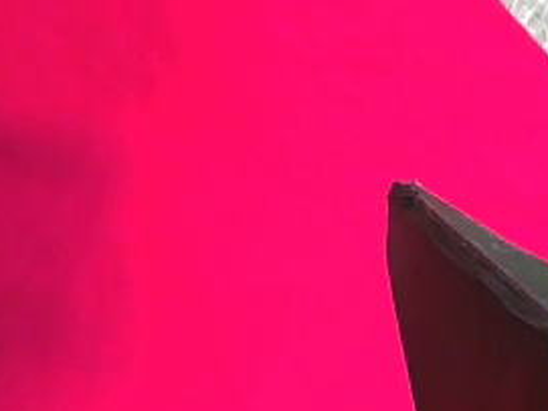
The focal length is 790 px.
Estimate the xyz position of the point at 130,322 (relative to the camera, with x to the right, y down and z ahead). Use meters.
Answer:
(-0.049, 0.039, 0.274)

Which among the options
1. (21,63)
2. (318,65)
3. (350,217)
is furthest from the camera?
(350,217)

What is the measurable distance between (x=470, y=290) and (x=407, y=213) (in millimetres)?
34

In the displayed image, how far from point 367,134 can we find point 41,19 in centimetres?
14.5

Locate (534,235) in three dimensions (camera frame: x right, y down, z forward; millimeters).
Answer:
(129, 14, 409)

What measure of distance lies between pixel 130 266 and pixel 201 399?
66mm

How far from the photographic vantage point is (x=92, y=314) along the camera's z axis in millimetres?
263

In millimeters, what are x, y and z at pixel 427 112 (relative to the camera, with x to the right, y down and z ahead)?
(64, -40, 338)

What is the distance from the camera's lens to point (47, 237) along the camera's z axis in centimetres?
24.5

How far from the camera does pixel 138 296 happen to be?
0.273 metres

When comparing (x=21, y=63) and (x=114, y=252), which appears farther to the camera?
(x=114, y=252)

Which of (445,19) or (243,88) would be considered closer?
(243,88)

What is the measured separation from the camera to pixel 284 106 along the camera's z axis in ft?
0.950

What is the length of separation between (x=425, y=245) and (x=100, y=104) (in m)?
0.146

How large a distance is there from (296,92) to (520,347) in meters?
0.210

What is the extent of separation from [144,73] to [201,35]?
24 mm

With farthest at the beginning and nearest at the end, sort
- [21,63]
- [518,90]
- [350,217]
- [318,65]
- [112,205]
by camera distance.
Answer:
[518,90] > [350,217] > [318,65] > [112,205] > [21,63]

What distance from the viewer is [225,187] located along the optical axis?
283 millimetres

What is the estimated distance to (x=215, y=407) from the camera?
30.9 cm

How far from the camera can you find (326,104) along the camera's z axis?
30.2cm

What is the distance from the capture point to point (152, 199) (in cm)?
26.5

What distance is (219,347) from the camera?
302 millimetres

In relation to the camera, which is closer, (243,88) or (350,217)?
(243,88)
